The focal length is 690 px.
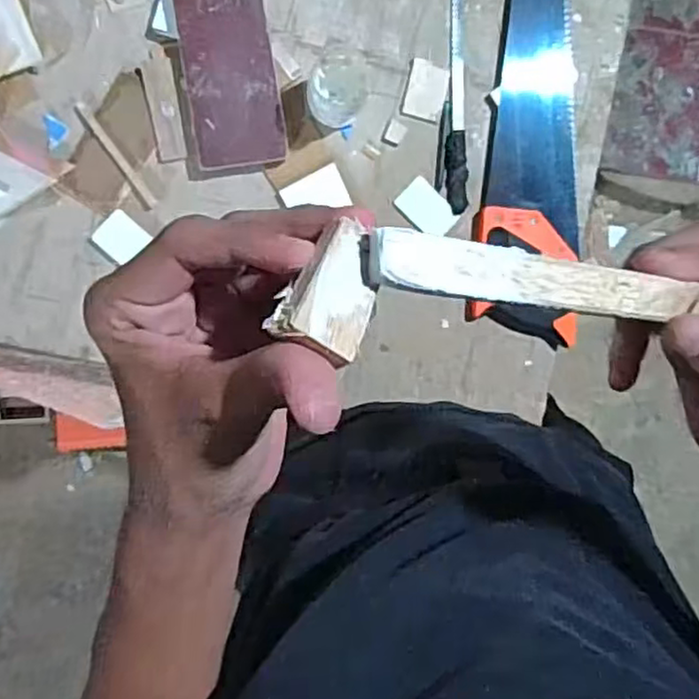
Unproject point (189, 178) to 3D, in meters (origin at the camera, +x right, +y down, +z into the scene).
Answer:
(-0.167, -0.184, 0.711)

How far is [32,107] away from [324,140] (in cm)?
29.9

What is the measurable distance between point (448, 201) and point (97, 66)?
0.396 meters

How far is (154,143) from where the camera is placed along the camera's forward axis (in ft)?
2.310

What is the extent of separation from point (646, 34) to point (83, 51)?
1061 millimetres

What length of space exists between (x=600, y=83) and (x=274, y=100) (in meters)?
0.364

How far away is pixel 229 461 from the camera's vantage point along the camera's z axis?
0.244 m

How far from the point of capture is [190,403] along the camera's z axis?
0.785ft

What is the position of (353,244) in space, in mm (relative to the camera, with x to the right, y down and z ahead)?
(2, -35, 216)

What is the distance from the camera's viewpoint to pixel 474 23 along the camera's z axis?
697mm

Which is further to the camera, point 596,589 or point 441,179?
point 441,179

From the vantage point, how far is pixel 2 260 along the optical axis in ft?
2.330

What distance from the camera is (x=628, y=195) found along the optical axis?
4.546 ft

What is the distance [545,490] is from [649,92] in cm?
108.2

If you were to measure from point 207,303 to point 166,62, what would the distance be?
0.518 metres

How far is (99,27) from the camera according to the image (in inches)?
27.11

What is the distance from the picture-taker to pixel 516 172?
0.720 m

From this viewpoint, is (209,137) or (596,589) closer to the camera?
(596,589)

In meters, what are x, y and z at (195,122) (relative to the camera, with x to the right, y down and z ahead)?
(-0.155, -0.233, 0.676)

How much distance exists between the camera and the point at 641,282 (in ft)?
0.808
